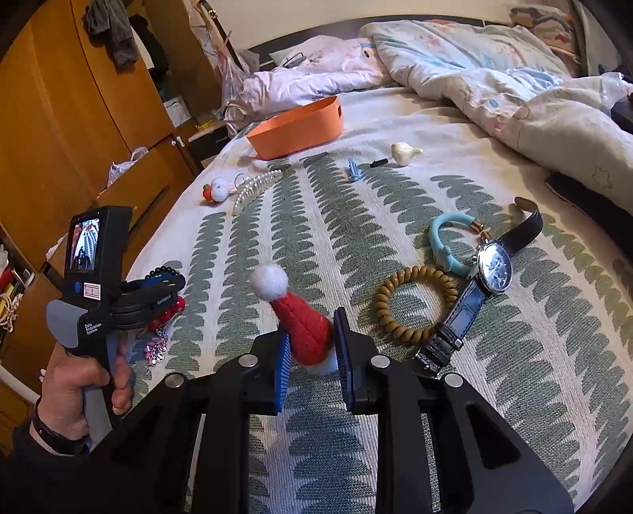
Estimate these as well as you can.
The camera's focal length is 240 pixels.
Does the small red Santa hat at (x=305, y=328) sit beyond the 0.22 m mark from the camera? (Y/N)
N.
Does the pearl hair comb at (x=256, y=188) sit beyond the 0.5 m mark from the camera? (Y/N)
N.
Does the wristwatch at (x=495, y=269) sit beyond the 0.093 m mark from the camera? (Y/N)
Y.
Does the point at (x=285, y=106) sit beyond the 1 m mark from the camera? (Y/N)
N.
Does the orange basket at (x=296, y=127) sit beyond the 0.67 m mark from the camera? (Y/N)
N.
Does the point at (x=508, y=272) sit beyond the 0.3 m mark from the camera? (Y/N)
N.
